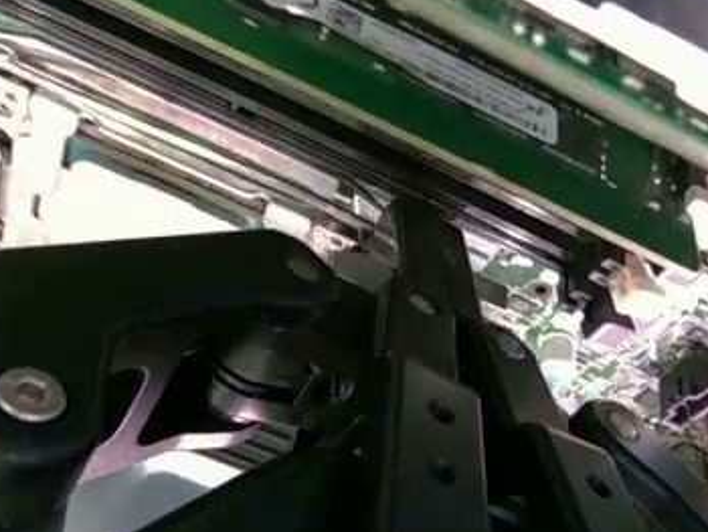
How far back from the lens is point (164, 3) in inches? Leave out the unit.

4

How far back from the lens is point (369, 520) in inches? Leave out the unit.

3

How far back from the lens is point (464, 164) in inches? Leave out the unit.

4

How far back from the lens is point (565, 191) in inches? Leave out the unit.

5

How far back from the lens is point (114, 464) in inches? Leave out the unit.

4

